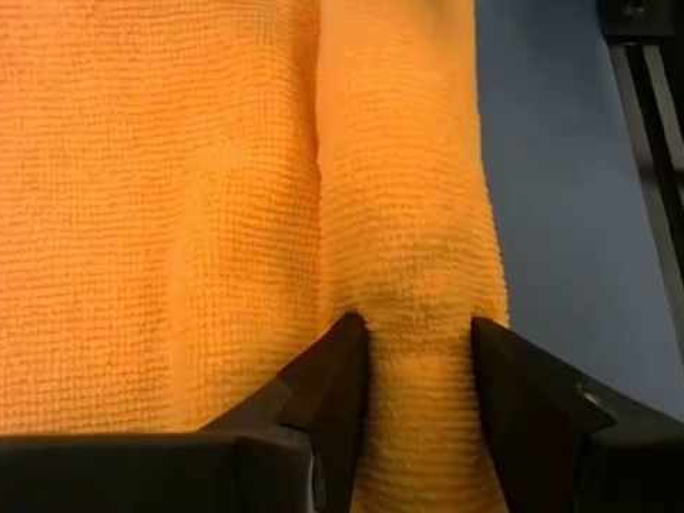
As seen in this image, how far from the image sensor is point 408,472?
9.2 centimetres

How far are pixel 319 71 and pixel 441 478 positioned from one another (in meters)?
0.099

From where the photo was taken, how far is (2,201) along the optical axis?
11.7 centimetres

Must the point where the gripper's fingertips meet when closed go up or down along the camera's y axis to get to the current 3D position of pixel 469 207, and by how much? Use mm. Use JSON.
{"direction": "up", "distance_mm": 31}

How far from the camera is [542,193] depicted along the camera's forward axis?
0.336 ft

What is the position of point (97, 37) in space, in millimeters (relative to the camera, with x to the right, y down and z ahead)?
(-64, -58, 126)

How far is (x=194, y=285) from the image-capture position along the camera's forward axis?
10.8cm

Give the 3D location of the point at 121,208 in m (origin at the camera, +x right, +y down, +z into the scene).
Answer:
(-0.055, -0.012, 0.119)

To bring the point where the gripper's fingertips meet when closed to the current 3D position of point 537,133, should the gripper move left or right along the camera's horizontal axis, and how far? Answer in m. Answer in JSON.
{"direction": "right", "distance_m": 0.028}

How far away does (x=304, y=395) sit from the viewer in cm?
6.9

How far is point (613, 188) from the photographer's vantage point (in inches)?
4.09

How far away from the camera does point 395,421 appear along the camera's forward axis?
94 millimetres

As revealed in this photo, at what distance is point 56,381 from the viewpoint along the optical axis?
107 mm

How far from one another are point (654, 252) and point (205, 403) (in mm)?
107

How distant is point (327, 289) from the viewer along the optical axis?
0.108m

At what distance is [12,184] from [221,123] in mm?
53

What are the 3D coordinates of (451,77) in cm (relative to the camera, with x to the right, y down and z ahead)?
(2.6, -4.2, 10.8)

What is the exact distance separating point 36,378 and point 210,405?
4.1cm

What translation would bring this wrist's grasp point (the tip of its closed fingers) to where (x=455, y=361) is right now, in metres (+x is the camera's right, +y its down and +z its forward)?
(0.007, 0.002, -0.013)

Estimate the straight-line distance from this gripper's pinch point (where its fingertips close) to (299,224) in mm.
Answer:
40

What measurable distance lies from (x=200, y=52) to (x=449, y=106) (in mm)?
69

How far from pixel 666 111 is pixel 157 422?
142mm
